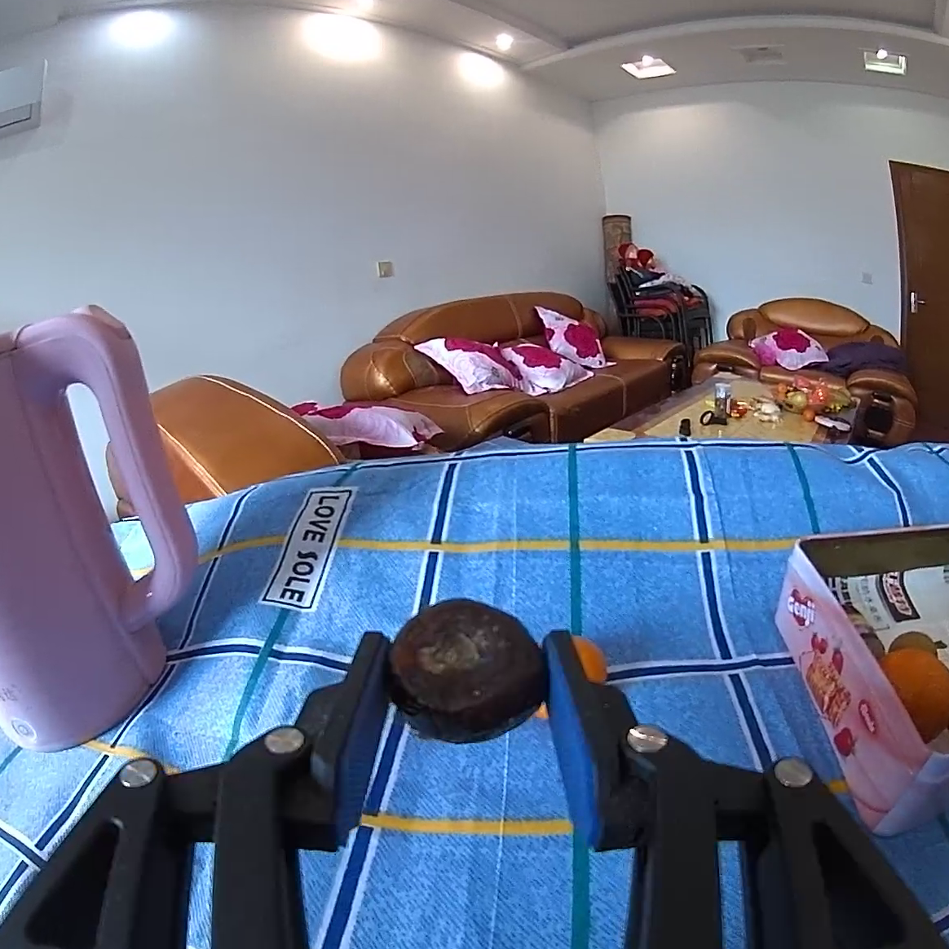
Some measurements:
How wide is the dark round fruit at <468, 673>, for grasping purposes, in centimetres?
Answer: Roughly 3.4 cm.
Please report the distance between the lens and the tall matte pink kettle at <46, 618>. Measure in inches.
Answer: Roughly 7.2 in.
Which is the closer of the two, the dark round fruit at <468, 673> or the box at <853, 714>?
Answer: The dark round fruit.
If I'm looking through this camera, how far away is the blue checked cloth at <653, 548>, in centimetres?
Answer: Roughly 26.8 cm.
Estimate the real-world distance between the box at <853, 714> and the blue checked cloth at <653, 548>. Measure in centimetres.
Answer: Roughly 14.8 cm.
